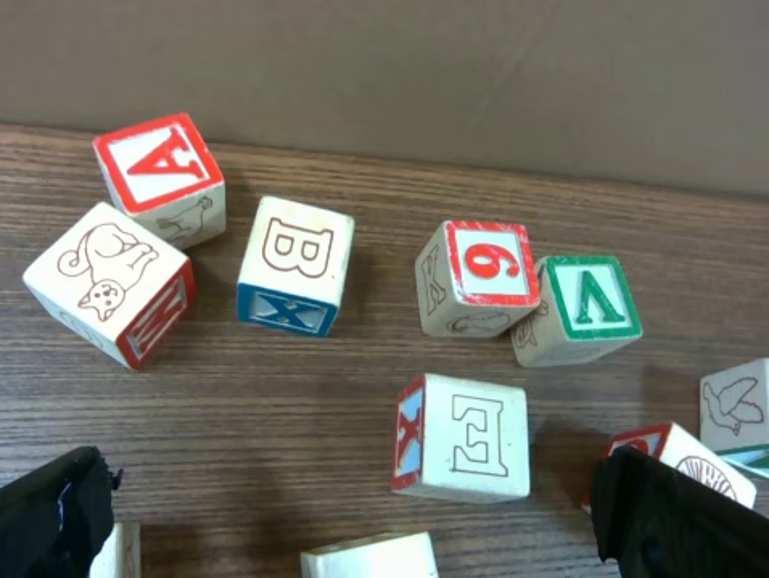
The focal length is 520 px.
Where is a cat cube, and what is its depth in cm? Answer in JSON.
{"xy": [108, 284], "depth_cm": 13.8}
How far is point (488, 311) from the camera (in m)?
0.163
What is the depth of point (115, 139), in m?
0.157
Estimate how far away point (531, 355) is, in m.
0.180
